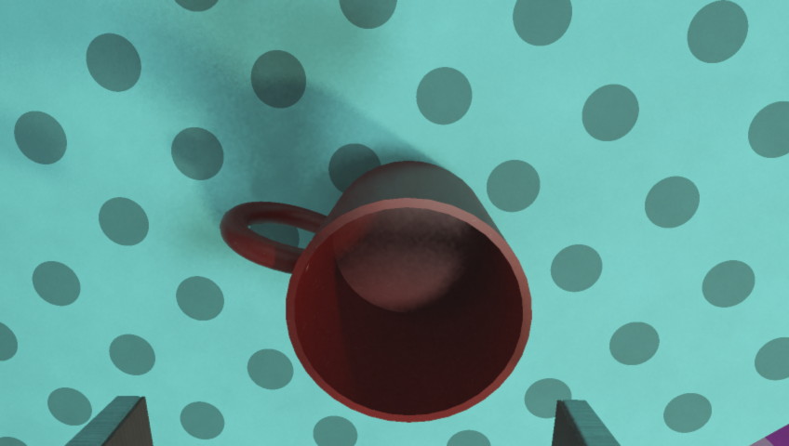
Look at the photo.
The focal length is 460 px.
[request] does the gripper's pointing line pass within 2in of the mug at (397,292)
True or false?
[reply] true
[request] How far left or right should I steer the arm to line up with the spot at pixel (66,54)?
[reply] Estimate: 5.6in left.
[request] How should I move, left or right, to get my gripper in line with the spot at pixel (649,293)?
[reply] Right for the spot at pixel (649,293).
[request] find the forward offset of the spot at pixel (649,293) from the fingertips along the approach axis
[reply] The spot at pixel (649,293) is 4.8in ahead.
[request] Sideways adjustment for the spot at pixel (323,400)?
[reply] 1.2in left to line up with the spot at pixel (323,400).
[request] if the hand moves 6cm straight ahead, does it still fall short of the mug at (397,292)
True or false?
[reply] true
